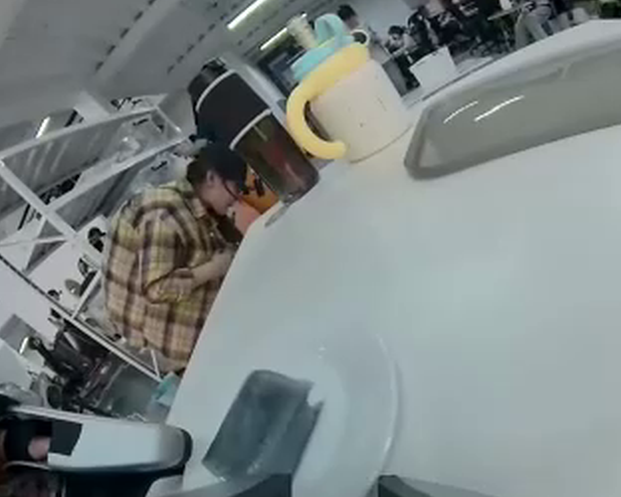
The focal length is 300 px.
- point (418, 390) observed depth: 12 cm
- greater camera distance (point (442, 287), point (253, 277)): point (253, 277)
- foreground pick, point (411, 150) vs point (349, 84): point (411, 150)
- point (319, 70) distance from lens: 39 cm
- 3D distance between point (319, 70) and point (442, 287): 35 cm
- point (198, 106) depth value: 46 cm
